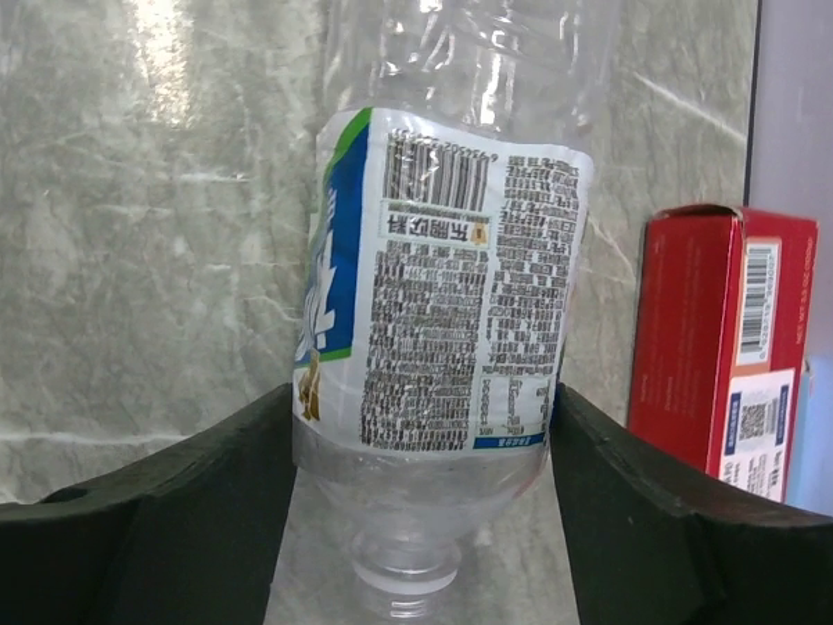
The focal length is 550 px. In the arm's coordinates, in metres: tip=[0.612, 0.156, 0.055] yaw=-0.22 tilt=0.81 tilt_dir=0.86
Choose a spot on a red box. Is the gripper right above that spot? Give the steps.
Red box: at (724, 354)
Where the gripper would land: (423, 396)
Offset right in the image: about 0.112 m
Offset up in the image: about 0.002 m
Image right, in the arm's axes = (cos(yaw), sin(yaw)) = (cos(-0.22), sin(-0.22)) = (0.976, -0.218)
Image up, in the arm's axes = (-sin(yaw), cos(yaw)) = (0.218, 0.976)
Move = offset right * image right + offset up * image up = 0.112 * (0.976, -0.218) + 0.002 * (0.218, 0.976) = (0.110, -0.022) m
Target = tip + move = (0.612, 0.156) + (0.110, -0.022) = (0.722, 0.134) m
Distance to move = sqrt(0.110^2 + (-0.022)^2) = 0.112 m
Lined up (within 0.02 m)? 0.112 >= 0.02, so no
